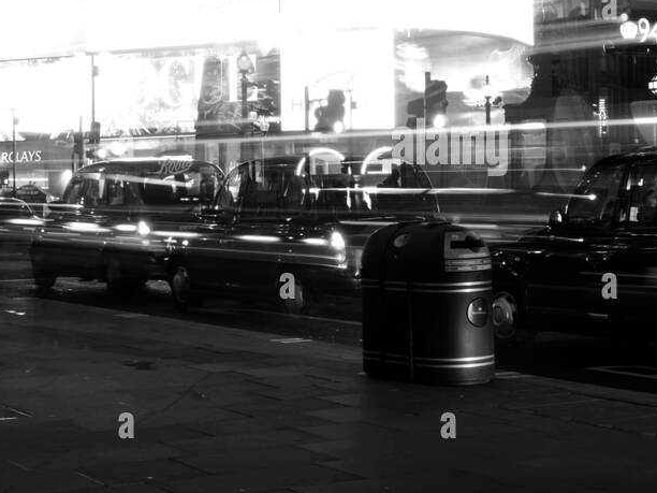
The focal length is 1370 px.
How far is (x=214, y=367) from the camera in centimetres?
1129

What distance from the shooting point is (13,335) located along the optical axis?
1392cm

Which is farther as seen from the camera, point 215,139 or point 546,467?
point 215,139

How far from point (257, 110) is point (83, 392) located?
36.0m

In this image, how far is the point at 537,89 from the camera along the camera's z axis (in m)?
21.5

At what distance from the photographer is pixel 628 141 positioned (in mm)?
20095

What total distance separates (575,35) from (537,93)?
1113 millimetres

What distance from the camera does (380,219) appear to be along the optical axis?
51.3ft

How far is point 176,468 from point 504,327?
20.6 feet

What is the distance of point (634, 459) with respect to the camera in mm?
7327

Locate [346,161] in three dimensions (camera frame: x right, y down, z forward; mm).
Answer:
(215, -1021, 16520)

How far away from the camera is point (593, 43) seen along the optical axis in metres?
20.7

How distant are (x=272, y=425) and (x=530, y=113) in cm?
1396

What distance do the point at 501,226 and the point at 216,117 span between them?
2861 cm

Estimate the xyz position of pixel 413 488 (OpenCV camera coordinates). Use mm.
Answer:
(416, 1172, 6692)

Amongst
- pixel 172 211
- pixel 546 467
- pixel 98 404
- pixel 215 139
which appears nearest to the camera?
pixel 546 467

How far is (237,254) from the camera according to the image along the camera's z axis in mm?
16848

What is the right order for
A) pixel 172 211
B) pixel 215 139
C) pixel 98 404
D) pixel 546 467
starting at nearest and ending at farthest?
1. pixel 546 467
2. pixel 98 404
3. pixel 172 211
4. pixel 215 139

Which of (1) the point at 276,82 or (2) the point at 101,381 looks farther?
(1) the point at 276,82

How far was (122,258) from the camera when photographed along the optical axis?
1930 centimetres

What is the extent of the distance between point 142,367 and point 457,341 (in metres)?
2.76

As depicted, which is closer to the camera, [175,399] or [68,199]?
[175,399]

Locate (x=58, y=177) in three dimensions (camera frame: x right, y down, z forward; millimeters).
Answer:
(-10138, -2612, 52792)
